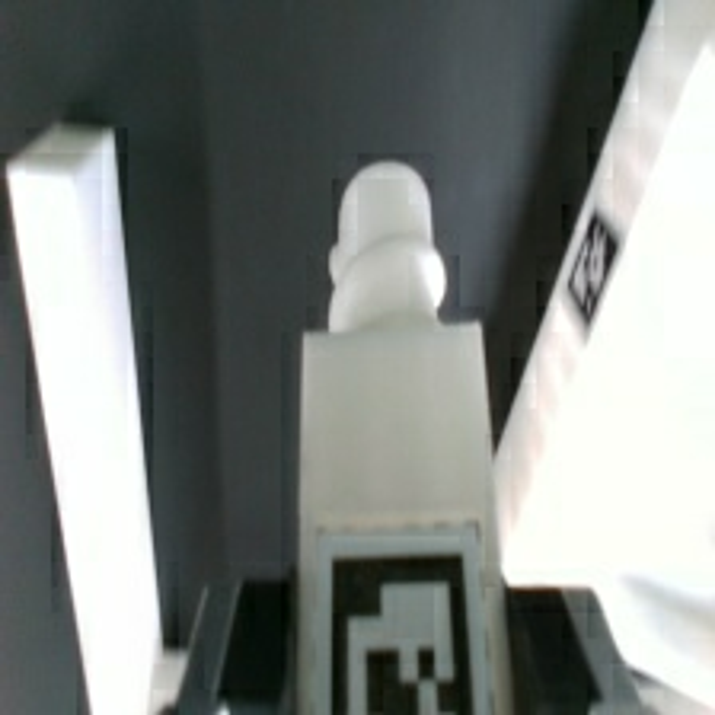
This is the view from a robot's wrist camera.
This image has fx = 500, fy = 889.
### Give me the range from the camera to pixel x=474, y=442. Answer in millimeters.
80

### Pixel x=46, y=132 is how far from the camera (millimeters)?
181

### quick check: pixel x=193, y=572 or pixel x=368, y=419 closer to cam?
pixel x=368, y=419

### Quick one: pixel x=665, y=237 or pixel x=601, y=534, which is farther out from the camera?
pixel x=601, y=534

